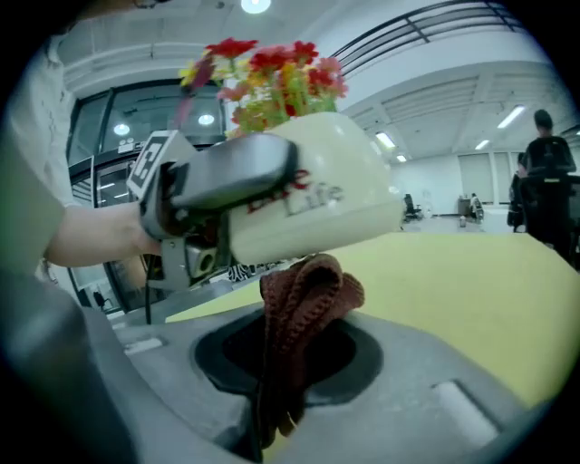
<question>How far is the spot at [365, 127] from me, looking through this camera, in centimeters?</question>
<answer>248.3 cm.</answer>
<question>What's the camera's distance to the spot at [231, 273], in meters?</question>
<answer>2.196 m.</answer>
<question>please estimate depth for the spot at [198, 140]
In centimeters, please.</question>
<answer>199.3 cm.</answer>
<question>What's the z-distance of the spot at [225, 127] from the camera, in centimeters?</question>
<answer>230.7 cm.</answer>
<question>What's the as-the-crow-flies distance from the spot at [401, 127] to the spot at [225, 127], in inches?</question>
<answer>160.0 in.</answer>
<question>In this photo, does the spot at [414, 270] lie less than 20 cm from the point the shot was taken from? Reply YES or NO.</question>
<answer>NO.</answer>
